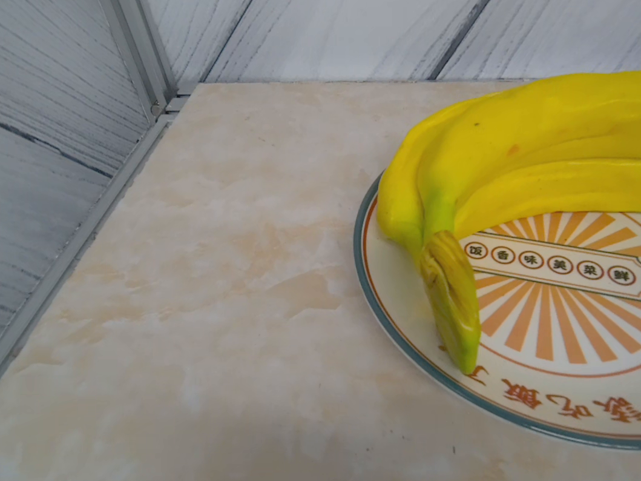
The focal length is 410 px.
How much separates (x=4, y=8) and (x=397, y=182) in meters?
0.309

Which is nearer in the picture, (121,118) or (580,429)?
(580,429)

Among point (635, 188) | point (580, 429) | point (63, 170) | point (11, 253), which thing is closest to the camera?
point (580, 429)

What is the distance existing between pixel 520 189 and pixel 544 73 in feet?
0.761

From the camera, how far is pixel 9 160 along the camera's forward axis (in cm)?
30.7

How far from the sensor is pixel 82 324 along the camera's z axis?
217mm

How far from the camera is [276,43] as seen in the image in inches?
15.98

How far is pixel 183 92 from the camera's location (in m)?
0.446

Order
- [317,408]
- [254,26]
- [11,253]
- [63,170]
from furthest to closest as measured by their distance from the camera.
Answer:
[254,26] > [63,170] > [11,253] > [317,408]

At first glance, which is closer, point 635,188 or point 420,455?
point 420,455

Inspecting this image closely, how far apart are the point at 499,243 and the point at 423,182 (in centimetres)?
6.2

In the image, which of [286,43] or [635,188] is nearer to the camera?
[635,188]

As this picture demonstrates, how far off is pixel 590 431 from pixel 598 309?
6.9cm

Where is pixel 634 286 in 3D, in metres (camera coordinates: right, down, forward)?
(0.152, 0.022, 0.205)

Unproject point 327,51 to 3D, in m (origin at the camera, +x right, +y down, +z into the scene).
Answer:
(0.005, -0.163, 0.405)

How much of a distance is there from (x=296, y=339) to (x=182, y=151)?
191mm

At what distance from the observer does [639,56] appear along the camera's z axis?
0.381 meters

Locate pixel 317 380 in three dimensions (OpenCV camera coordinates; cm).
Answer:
(-0.2, 6.2, 18.5)

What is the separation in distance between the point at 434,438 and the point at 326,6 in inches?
13.65

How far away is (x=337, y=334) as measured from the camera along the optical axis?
202 millimetres

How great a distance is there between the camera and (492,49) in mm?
391

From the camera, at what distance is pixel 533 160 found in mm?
214

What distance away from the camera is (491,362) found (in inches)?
7.09
